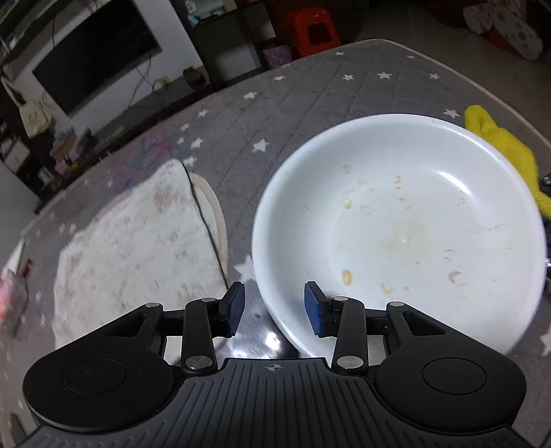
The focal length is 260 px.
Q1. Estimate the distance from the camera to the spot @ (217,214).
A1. 271 mm

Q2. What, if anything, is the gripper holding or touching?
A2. The gripper appears to be positioned at the near rim of the white bowl.

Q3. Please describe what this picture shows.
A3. The picture shows a black gripper in front of a large, empty white bowl on a grey surface with a pattern of light stars, with a folded whitish cloth to the left and a yellow item partly visible behind the bowl on the right.

